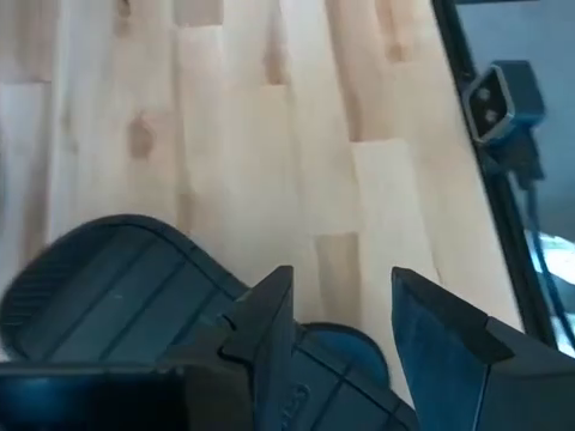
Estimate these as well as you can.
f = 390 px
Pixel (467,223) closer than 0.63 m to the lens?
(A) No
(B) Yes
B
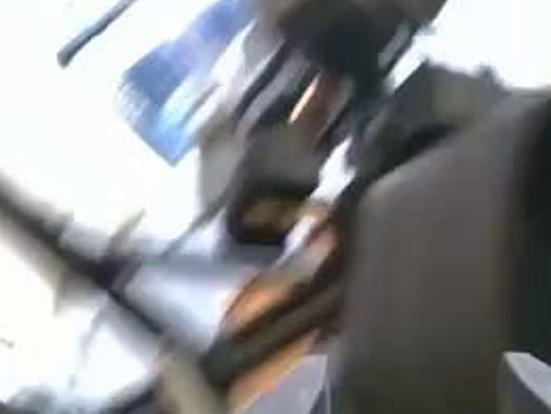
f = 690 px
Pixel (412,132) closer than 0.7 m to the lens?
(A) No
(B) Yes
B
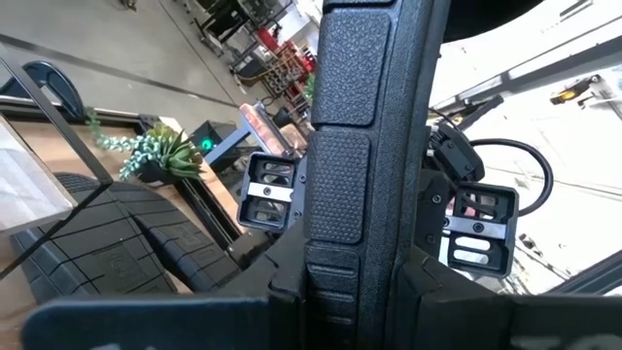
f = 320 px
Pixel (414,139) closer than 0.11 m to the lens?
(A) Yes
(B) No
A
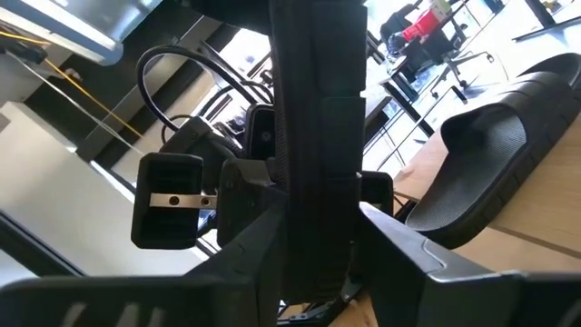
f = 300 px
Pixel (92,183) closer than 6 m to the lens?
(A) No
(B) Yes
B
